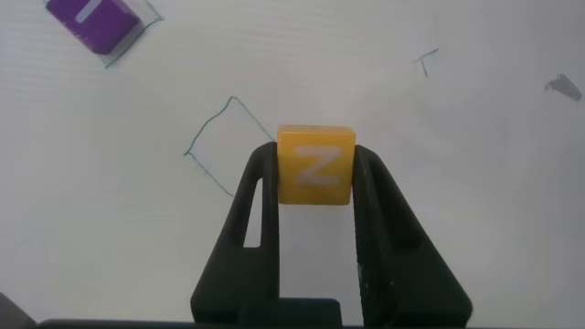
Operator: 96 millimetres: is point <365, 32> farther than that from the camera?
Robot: yes
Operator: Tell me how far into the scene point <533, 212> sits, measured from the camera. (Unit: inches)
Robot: approx. 9.2 inches
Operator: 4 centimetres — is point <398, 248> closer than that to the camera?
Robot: no
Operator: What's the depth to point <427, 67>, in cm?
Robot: approx. 19.3 centimetres
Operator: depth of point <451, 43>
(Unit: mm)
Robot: approx. 191 millimetres
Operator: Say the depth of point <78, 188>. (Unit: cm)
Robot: approx. 19.0 centimetres
